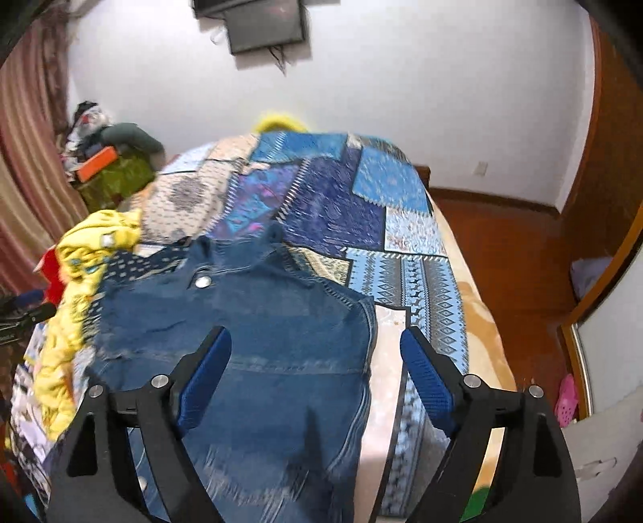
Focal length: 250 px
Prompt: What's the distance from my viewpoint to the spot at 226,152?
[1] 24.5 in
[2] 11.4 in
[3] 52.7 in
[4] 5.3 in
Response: [1]

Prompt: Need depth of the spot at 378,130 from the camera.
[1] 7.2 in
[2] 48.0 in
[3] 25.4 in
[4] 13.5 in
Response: [2]

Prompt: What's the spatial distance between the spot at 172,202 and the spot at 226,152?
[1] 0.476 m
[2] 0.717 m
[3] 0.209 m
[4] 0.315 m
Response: [3]

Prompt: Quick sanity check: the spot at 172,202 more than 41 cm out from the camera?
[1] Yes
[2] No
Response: [1]

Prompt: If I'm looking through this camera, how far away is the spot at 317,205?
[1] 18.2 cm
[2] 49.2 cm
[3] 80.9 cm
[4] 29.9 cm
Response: [2]

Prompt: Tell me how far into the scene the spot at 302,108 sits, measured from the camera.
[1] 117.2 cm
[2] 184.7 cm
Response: [1]

